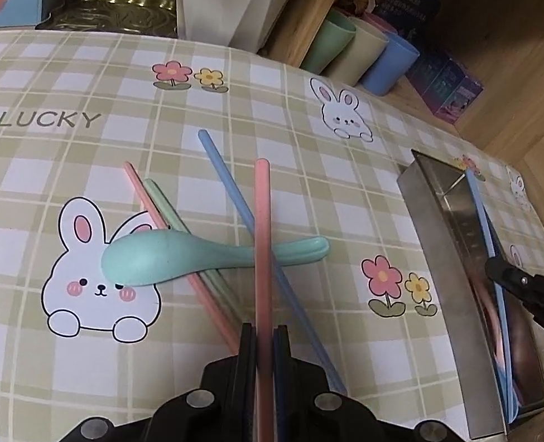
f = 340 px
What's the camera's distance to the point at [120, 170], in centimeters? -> 22.8
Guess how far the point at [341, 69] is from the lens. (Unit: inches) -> 18.9
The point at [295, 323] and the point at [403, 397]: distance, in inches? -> 3.8
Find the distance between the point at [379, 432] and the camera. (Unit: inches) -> 2.5
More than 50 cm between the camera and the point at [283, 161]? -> No
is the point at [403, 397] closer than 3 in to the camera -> No
